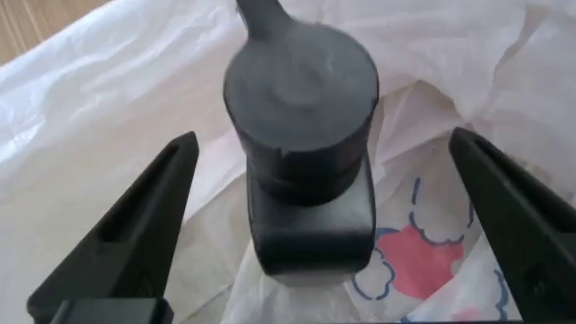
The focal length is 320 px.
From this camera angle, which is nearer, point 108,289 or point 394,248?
point 108,289

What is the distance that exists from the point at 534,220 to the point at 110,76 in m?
0.16

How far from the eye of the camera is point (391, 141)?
18.2 cm

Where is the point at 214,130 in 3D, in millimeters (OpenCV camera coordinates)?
(-42, -18, 186)

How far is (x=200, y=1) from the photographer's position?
0.478 feet

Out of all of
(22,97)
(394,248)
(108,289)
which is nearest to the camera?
(108,289)

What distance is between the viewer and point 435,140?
0.577 ft

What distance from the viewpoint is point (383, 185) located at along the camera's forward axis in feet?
0.58

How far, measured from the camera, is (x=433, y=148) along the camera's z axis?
0.18 meters

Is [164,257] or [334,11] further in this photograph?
[334,11]

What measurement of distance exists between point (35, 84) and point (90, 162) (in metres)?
0.04

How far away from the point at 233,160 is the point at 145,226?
0.361 feet

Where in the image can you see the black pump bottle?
(303, 108)

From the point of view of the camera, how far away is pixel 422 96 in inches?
6.90

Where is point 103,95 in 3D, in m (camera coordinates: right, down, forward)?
(-0.084, -0.030, 0.148)

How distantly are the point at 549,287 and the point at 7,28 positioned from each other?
0.40 meters

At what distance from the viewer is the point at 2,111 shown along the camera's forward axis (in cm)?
13.3

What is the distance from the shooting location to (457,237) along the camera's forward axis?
6.13 inches
